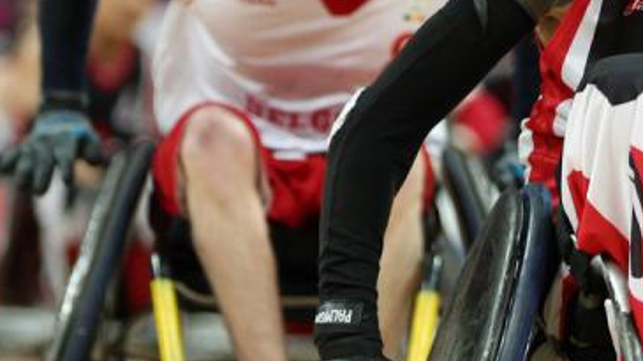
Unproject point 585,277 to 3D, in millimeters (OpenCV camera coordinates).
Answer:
(369, 135, 6931)

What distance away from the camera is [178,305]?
10616 mm

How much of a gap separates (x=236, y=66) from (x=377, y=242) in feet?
12.0

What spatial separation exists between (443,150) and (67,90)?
90 cm

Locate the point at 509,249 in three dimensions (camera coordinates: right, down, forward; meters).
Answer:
(0.26, 0.09, 6.84)

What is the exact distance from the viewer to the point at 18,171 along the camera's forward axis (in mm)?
10334

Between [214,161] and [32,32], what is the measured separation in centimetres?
1433

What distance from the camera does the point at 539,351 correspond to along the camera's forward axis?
752 cm

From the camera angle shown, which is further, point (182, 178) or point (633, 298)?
point (182, 178)

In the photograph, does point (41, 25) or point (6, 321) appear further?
point (6, 321)

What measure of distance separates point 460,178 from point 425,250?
34 cm

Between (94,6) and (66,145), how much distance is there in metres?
0.58

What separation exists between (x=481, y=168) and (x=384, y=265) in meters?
0.36

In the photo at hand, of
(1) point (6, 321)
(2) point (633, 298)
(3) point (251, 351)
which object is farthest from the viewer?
(1) point (6, 321)

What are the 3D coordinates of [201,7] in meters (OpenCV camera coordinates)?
(-0.26, -0.37, 10.71)

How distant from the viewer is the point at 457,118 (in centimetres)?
1704

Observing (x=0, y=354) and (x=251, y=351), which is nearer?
(x=251, y=351)

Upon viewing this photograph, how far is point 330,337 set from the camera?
702 cm

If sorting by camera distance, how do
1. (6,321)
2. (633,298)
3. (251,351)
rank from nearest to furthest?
(633,298) < (251,351) < (6,321)

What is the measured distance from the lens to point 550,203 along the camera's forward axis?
698 cm

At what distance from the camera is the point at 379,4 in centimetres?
1061

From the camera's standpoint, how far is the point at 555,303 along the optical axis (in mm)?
7221

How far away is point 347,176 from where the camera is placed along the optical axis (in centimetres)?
714
